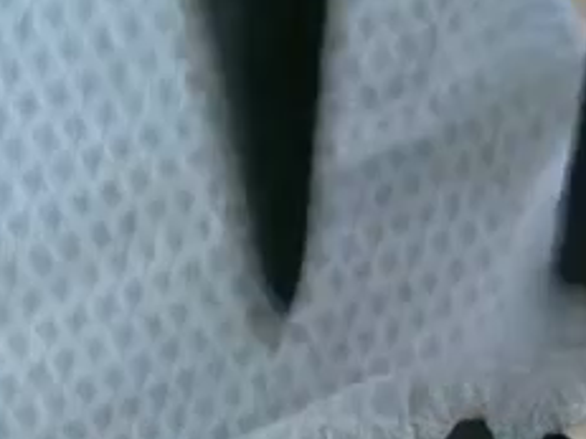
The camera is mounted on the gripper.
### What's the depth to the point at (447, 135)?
Its depth is about 0.181 metres.

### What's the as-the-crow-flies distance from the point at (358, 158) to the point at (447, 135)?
The distance is about 0.020 metres.

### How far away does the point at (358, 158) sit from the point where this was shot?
Roughly 0.180 metres.

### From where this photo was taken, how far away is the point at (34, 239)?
It's 0.182 metres away.

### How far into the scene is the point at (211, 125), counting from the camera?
Maybe 0.187 metres.

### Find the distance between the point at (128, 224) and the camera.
Looks like 0.185 metres.

